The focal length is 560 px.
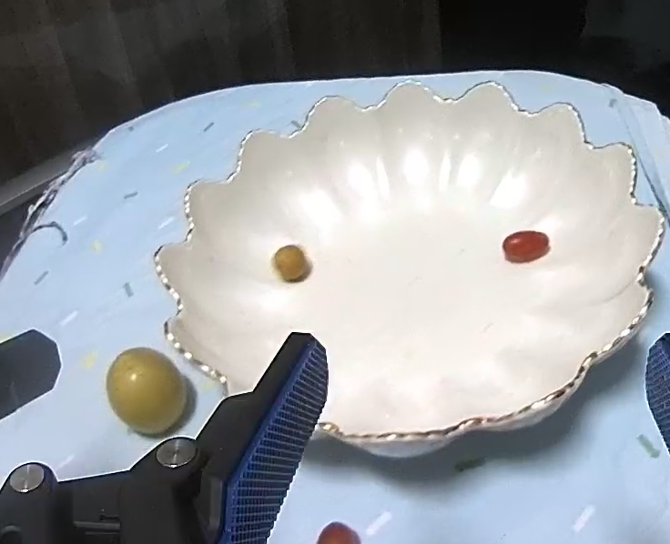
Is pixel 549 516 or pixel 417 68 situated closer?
pixel 549 516

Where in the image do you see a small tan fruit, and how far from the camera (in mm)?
(289,262), 364 mm

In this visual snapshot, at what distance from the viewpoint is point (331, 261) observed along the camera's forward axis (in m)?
0.381

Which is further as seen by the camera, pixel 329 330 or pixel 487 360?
pixel 329 330

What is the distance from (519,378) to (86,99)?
2.027 feet

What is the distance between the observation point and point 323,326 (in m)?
0.343

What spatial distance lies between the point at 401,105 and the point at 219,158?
0.186m

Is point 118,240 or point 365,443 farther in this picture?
point 118,240

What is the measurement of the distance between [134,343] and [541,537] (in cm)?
27.7

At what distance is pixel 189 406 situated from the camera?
32.8cm

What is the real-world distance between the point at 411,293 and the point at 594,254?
0.375 feet

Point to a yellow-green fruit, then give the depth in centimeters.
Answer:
[146, 391], 29.7 centimeters

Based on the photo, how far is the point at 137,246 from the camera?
43.7 cm

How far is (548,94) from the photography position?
1.539 feet

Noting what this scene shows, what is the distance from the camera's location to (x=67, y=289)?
1.366 ft

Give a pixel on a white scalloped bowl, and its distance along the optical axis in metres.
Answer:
[387, 380], 0.305 metres

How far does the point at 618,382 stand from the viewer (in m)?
0.272

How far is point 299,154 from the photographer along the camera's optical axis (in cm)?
40.6

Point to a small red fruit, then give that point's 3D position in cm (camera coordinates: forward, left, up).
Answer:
(525,246), at (33.7, -11.9, 1.5)

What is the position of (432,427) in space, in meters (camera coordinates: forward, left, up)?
(0.266, -0.045, -0.077)

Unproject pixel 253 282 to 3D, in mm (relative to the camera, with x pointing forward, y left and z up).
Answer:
(367, 54, -8)
